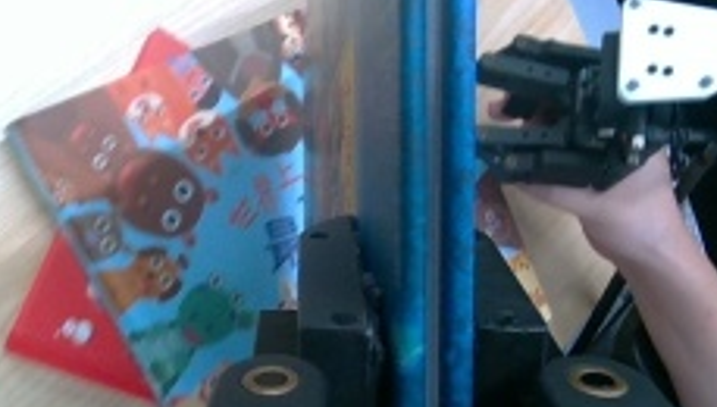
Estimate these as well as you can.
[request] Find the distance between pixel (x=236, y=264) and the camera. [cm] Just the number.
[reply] 34.8
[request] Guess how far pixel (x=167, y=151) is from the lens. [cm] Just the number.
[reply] 33.4
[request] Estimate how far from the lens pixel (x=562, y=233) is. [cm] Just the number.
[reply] 53.0
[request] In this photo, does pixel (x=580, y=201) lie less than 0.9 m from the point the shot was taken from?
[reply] Yes
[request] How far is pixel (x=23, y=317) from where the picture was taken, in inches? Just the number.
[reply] 11.6
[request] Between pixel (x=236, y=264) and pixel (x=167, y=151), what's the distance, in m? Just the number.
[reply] 0.066
